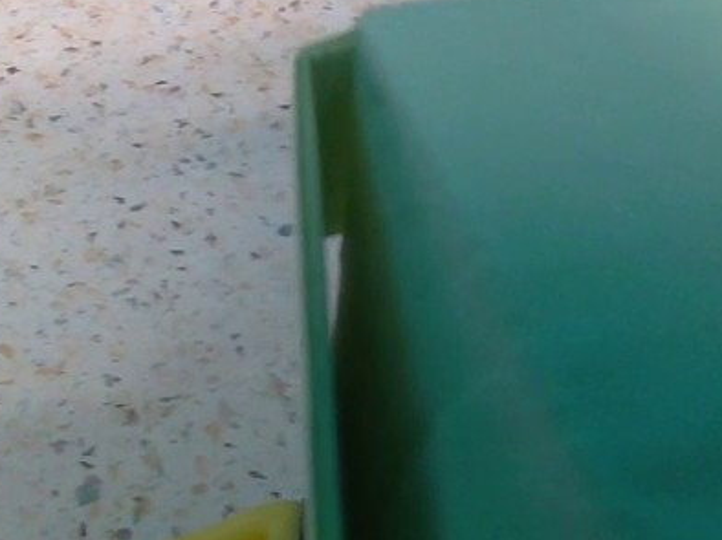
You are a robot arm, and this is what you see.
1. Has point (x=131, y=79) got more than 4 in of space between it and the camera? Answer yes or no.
yes
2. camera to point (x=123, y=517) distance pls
around 11.8 cm
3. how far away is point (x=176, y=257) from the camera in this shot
around 14.3 cm
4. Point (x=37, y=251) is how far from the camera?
around 14.2 cm
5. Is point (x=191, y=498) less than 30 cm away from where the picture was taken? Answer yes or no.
yes
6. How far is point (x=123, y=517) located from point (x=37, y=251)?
around 5.8 cm
